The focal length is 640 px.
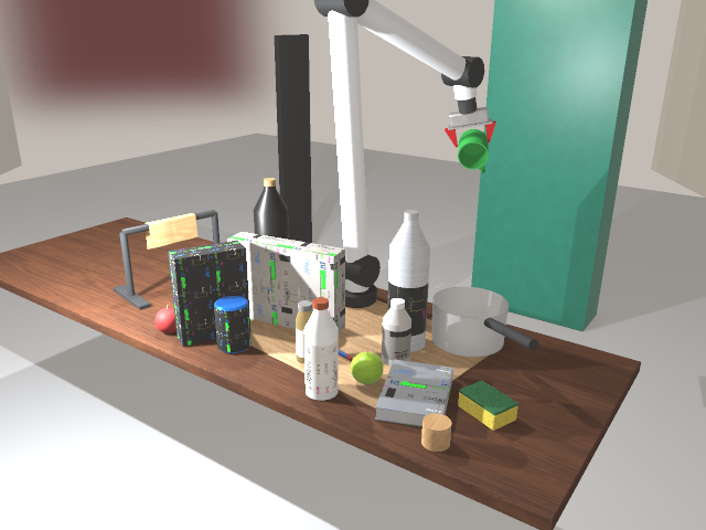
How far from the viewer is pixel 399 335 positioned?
132.9cm

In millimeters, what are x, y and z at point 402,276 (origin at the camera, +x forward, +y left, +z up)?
(1352, -104, -25)

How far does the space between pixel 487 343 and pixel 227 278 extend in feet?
1.941

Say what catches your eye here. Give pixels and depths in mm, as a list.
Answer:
- box (292, 277): 1466 mm
- cylinder (436, 432): 1082 mm
- bottle (321, 352): 1198 mm

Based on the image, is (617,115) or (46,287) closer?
(46,287)

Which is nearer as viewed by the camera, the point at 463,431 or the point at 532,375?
the point at 463,431

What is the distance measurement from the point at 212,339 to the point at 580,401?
0.802m

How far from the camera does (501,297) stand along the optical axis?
1467 mm

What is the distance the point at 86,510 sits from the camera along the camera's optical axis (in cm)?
181.1

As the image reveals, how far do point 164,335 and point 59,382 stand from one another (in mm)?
1205

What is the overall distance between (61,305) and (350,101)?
902 mm

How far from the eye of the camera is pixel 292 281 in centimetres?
146.9

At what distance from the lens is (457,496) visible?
1876mm

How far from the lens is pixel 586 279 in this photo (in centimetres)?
277.4

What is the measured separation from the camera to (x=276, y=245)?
1.465 metres

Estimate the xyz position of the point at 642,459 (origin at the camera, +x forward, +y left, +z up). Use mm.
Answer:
(2036, -926, -623)

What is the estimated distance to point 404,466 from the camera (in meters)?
1.092
